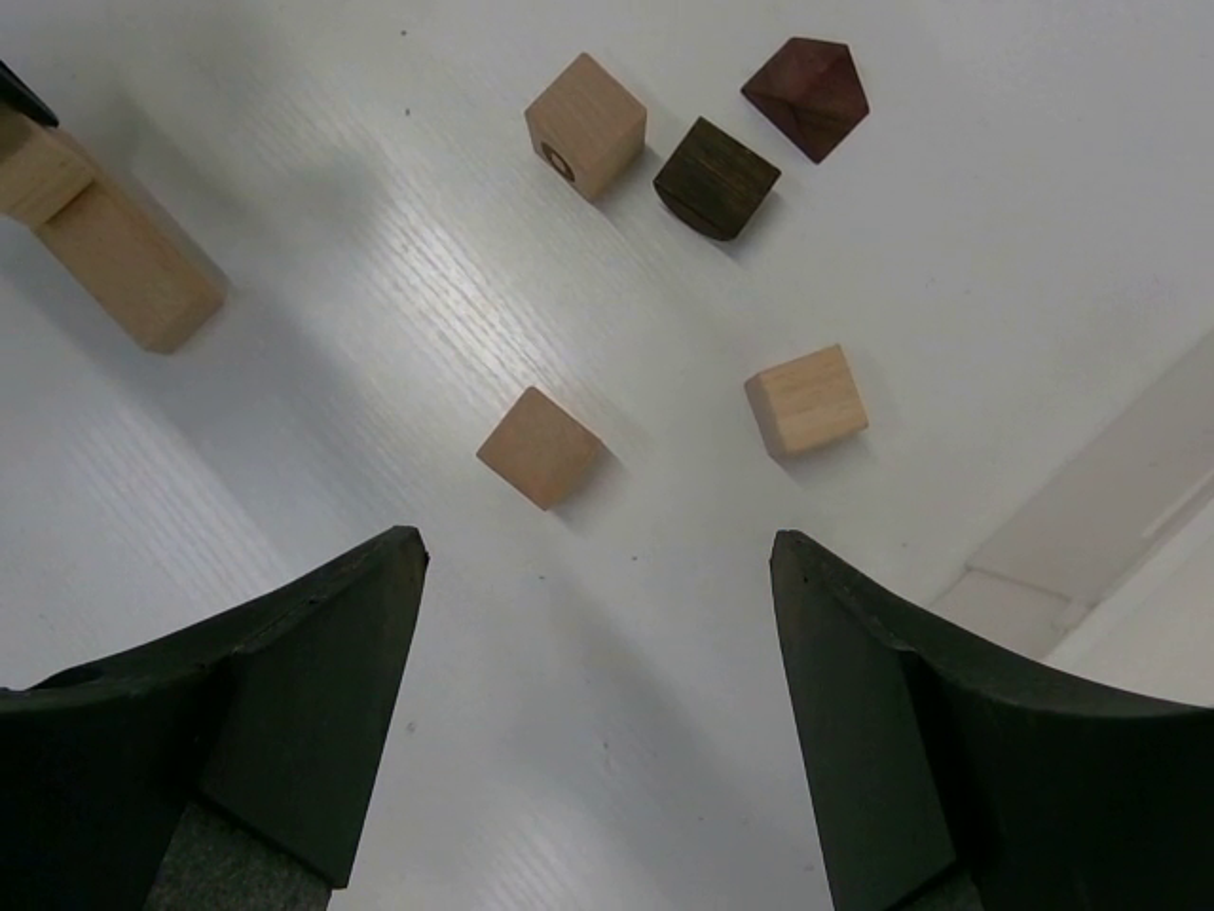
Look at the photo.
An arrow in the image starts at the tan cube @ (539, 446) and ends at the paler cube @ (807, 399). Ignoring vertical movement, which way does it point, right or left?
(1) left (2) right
(2)
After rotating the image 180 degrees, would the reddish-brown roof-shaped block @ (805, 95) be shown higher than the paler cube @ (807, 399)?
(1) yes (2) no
(2)
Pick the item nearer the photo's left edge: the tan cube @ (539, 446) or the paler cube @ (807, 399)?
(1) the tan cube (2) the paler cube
(1)
